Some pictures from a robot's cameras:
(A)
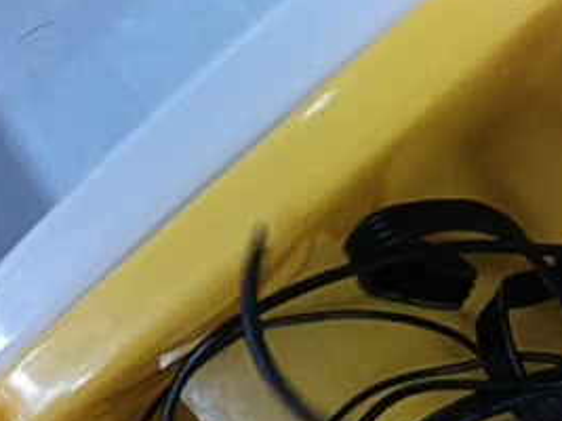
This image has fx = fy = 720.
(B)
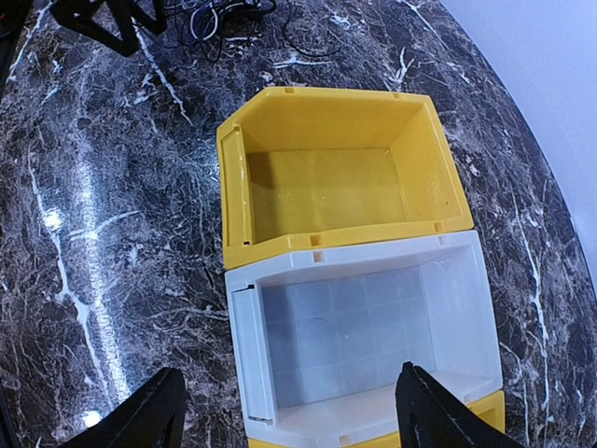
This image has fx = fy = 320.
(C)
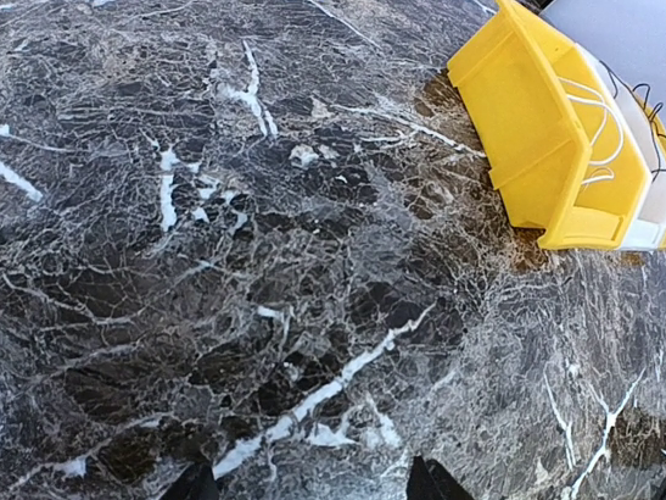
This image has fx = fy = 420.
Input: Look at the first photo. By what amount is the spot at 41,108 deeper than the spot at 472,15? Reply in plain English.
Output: Depth difference is 0.098 meters.
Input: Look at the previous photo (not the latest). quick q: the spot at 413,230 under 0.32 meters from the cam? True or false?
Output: True
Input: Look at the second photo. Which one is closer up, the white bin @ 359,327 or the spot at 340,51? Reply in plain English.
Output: The white bin @ 359,327, I think.
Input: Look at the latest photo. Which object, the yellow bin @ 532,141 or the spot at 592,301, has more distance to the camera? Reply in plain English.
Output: The spot at 592,301 is farther.
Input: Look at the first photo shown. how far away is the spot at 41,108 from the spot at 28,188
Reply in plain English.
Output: Estimated: 0.020 meters.
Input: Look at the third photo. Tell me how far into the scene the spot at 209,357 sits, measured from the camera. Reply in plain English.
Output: Looks like 0.145 meters.
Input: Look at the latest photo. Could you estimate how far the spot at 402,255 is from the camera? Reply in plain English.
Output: About 0.208 meters from the camera.
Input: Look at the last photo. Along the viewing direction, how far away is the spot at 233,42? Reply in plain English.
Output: 0.213 meters or so.
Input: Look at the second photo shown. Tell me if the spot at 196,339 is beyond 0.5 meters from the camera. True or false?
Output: False
